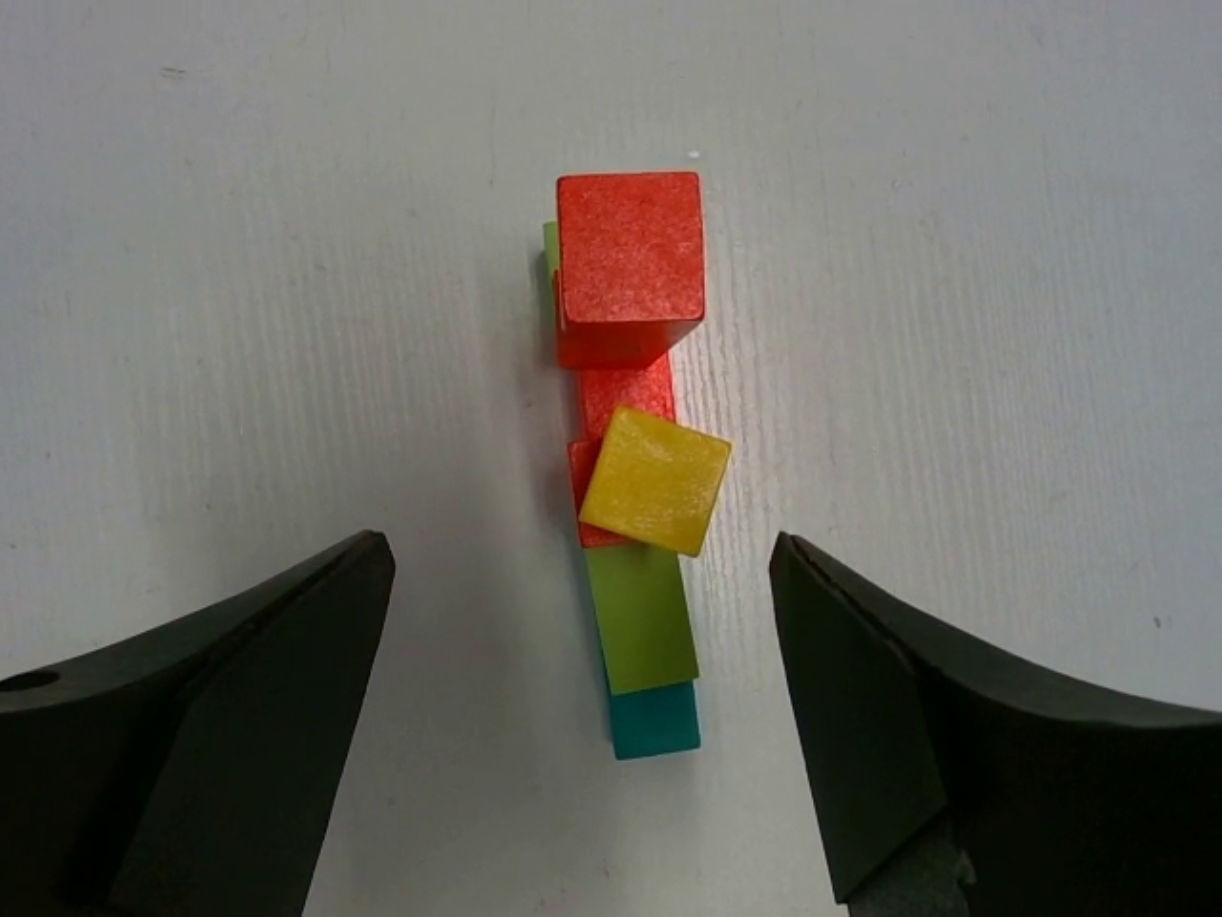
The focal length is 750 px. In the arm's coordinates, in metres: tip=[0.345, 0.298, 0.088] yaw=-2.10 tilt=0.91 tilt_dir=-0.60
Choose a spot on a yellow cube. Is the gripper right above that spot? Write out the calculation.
Yellow cube: at (659, 469)
Spot straight below the gripper: (569, 535)
Offset right in the image: about 0.015 m
Offset up in the image: about 0.017 m
Image right, in the arm's axes = (cos(yaw), sin(yaw)) = (cos(-2.10), sin(-2.10)) = (-0.505, -0.863)
Image up, in the arm's axes = (-sin(yaw), cos(yaw)) = (0.863, -0.505)
Move = offset right * image right + offset up * image up = 0.015 * (-0.505, -0.863) + 0.017 * (0.863, -0.505) = (0.007, -0.022) m
Target = tip + move = (0.345, 0.298) + (0.007, -0.022) = (0.352, 0.276) m
Distance to move = sqrt(0.007^2 + (-0.022)^2) = 0.023 m
Lined up (within 0.02 m)? 0.023 >= 0.02, so no
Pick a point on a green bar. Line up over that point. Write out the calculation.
Green bar: at (634, 577)
Spot straight below the gripper: (569, 535)
Offset right in the image: about 0.017 m
Offset up in the image: about -0.011 m
Image right, in the arm's axes = (cos(yaw), sin(yaw)) = (cos(-2.10), sin(-2.10)) = (-0.505, -0.863)
Image up, in the arm's axes = (-sin(yaw), cos(yaw)) = (0.863, -0.505)
Move = offset right * image right + offset up * image up = 0.017 * (-0.505, -0.863) + (-0.011) * (0.863, -0.505) = (-0.018, -0.009) m
Target = tip + move = (0.345, 0.298) + (-0.018, -0.009) = (0.327, 0.289) m
Distance to move = sqrt((-0.018)^2 + (-0.009)^2) = 0.02012 m
Already lined up (within 0.02 m)? 0.02012 >= 0.02, so no
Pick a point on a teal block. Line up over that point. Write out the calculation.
Teal block: at (655, 721)
Spot straight below the gripper: (569, 535)
Offset right in the image: about 0.025 m
Offset up in the image: about -0.053 m
Image right, in the arm's axes = (cos(yaw), sin(yaw)) = (cos(-2.10), sin(-2.10)) = (-0.505, -0.863)
Image up, in the arm's axes = (-sin(yaw), cos(yaw)) = (0.863, -0.505)
Move = offset right * image right + offset up * image up = 0.025 * (-0.505, -0.863) + (-0.053) * (0.863, -0.505) = (-0.058, 0.005) m
Target = tip + move = (0.345, 0.298) + (-0.058, 0.005) = (0.287, 0.303) m
Distance to move = sqrt((-0.058)^2 + 0.005^2) = 0.058 m
Already lined up (within 0.02 m)? 0.058 >= 0.02, so no
